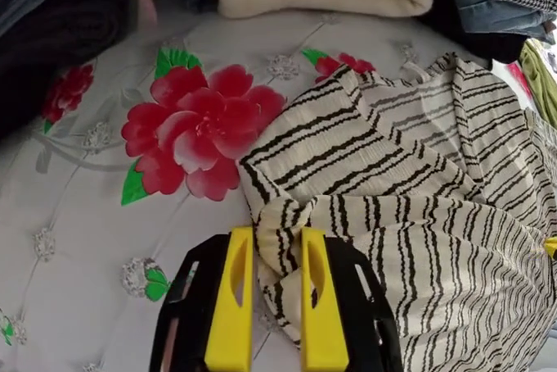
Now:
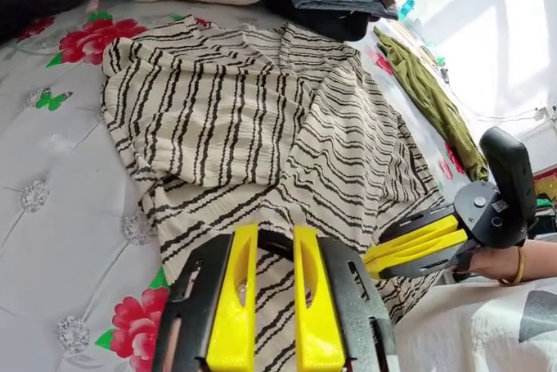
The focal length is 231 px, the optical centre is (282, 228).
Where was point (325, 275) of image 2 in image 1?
moved
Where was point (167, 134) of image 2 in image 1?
hidden
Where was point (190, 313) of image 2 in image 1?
on the gripper
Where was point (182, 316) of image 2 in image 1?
on the gripper
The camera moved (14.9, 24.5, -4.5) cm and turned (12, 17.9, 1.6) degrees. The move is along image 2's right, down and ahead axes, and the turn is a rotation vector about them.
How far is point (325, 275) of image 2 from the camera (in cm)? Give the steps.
Same point in image 1: it moved, so can't triangulate
Depth by eye ≈ 9.2 cm
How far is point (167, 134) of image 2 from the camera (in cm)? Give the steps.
Same point in image 1: hidden, so can't triangulate
Depth by eye ≈ 21.7 cm
